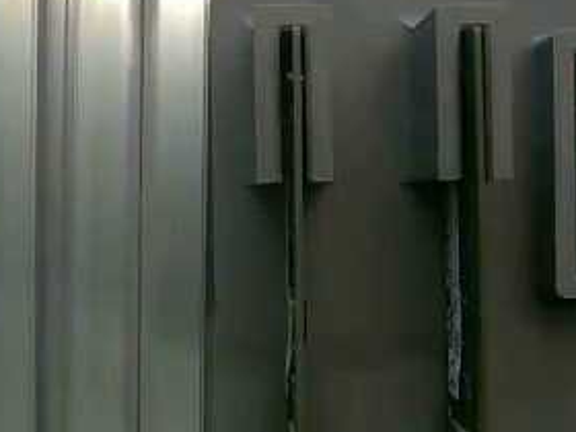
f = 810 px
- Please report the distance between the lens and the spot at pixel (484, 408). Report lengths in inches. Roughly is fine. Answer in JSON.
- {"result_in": 6}
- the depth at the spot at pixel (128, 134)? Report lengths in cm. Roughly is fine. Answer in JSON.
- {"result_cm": 19}
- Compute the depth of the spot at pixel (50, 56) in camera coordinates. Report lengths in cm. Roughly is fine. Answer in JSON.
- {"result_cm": 19}
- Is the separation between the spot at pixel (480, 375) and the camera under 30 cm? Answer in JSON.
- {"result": true}
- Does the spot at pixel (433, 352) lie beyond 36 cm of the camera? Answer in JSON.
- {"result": false}
